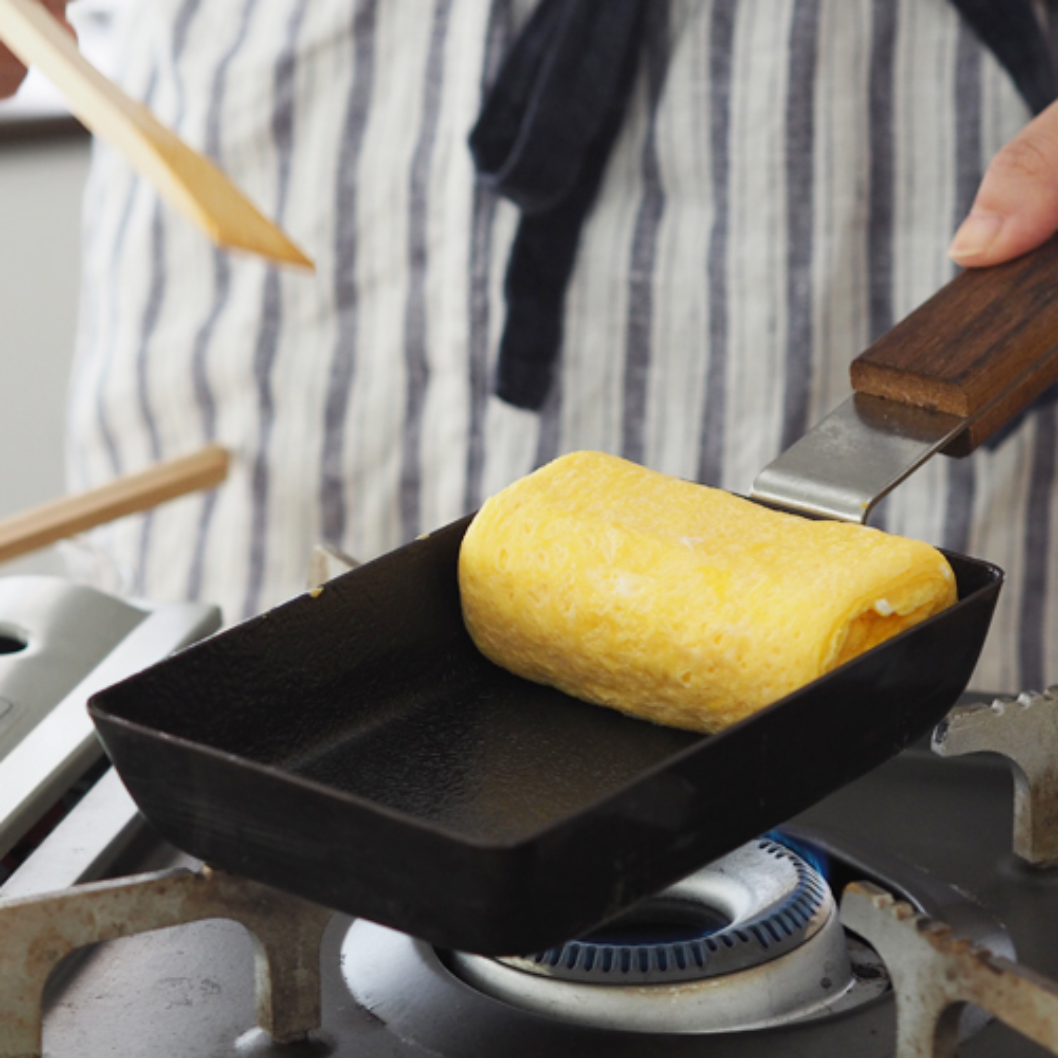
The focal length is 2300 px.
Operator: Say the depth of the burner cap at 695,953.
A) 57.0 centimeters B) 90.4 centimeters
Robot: A)
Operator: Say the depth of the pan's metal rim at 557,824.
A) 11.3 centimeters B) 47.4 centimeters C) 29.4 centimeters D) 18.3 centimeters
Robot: B)
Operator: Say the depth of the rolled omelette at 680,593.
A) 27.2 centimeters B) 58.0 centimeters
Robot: B)
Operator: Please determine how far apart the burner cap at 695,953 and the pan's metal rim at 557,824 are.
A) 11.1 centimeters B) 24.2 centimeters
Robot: A)
